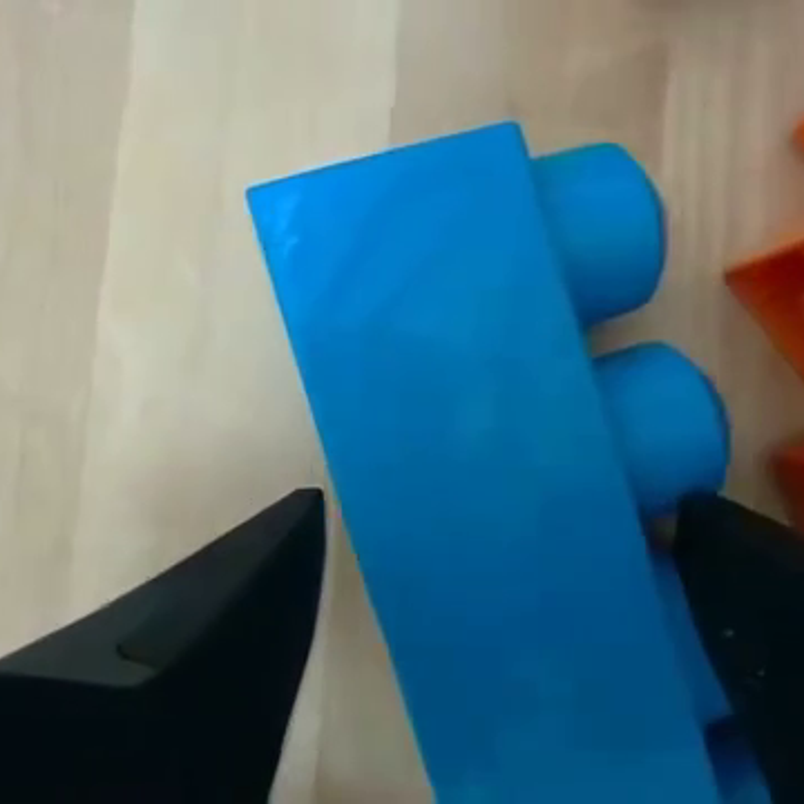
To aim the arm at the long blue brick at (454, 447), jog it 1 cm left and 2 cm up.
